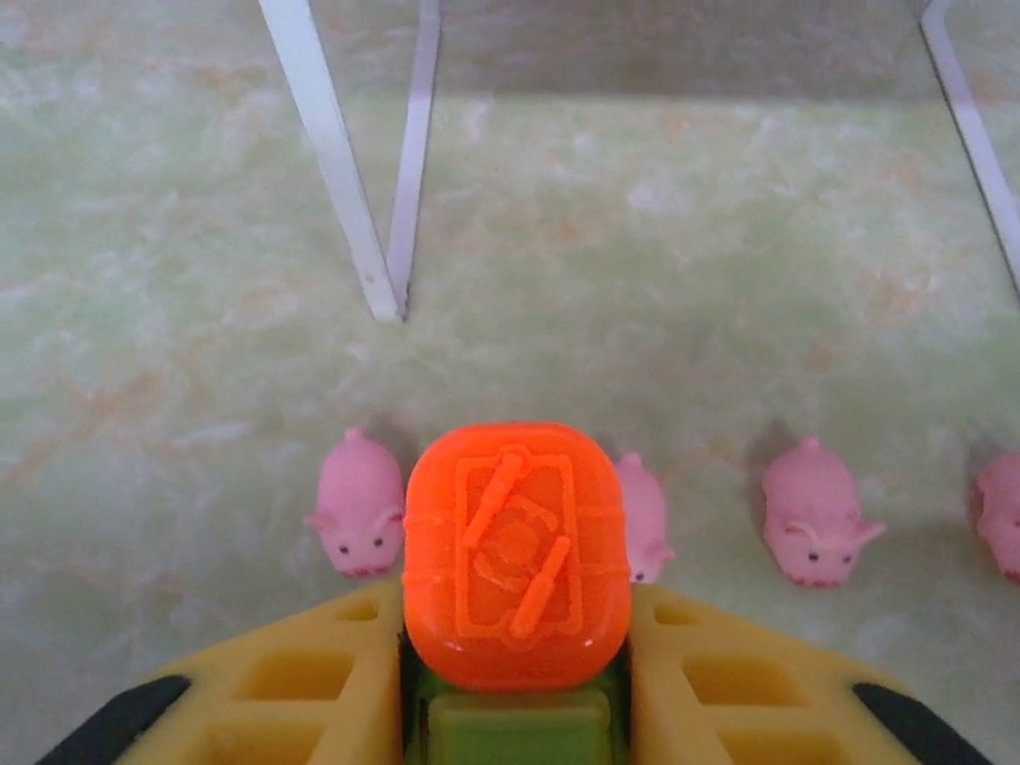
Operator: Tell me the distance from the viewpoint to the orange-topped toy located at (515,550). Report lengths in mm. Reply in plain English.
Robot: It's about 64 mm away.
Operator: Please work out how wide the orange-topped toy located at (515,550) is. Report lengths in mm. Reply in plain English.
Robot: I'd put it at 23 mm.
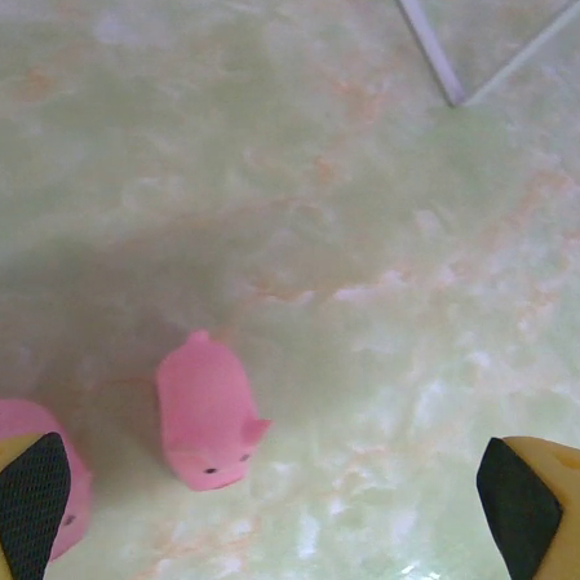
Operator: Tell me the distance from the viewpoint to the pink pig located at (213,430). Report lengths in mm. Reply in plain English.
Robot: It's about 151 mm away.
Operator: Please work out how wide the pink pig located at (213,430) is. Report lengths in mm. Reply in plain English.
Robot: I'd put it at 30 mm.
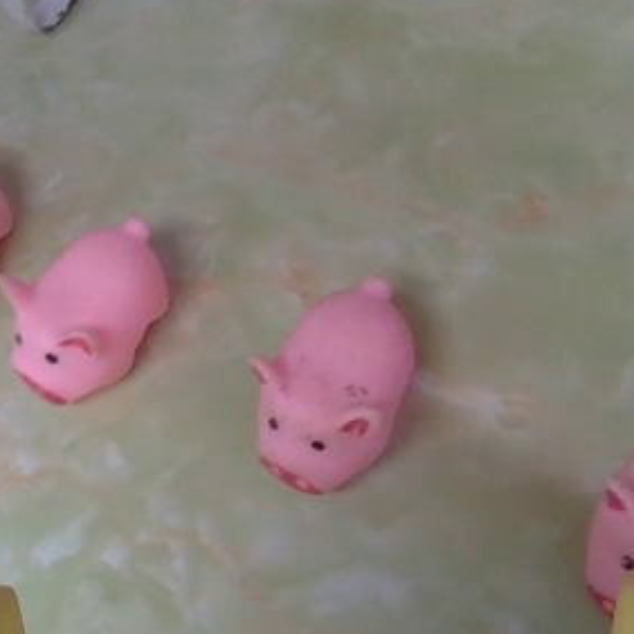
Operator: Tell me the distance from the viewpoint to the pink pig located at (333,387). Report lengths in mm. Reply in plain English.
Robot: It's about 192 mm away.
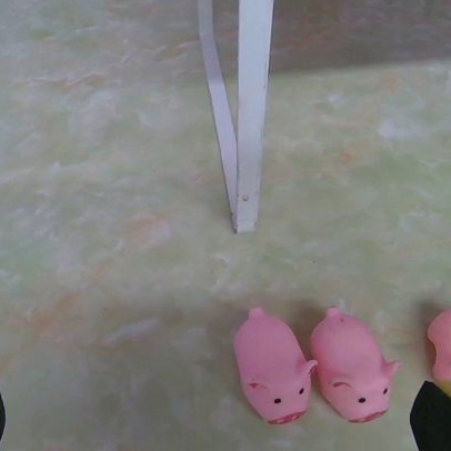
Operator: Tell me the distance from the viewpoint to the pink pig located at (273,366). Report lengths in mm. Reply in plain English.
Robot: It's about 188 mm away.
